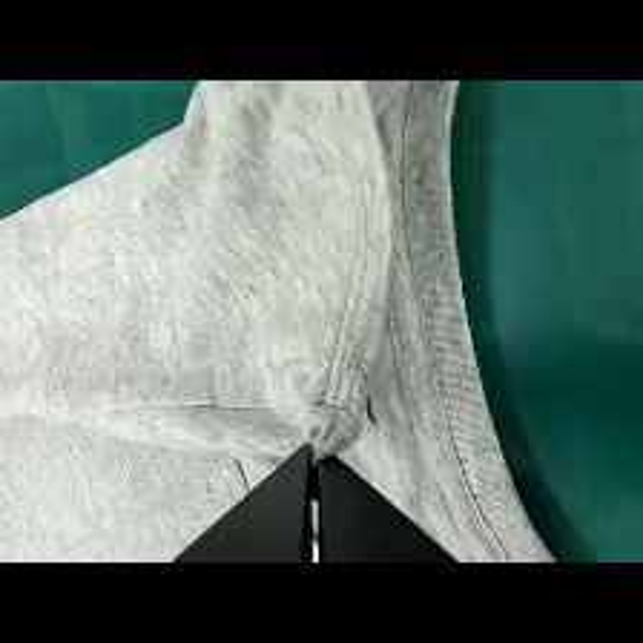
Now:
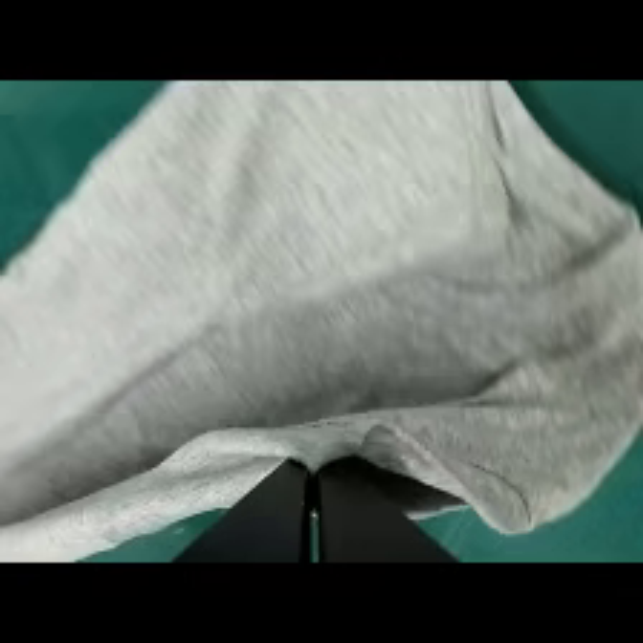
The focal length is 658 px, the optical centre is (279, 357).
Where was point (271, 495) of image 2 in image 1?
on the gripper
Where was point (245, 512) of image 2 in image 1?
on the gripper
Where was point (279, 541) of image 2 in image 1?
on the gripper
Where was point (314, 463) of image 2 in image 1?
on the gripper
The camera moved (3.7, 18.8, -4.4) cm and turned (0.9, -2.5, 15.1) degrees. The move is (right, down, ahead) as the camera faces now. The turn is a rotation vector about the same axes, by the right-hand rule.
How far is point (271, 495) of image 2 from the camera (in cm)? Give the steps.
Match in image 1: it moves with the camera, so can't triangulate
Depth ≈ 13.2 cm
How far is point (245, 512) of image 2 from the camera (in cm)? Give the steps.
Match in image 1: it moves with the camera, so can't triangulate
Depth ≈ 12.4 cm
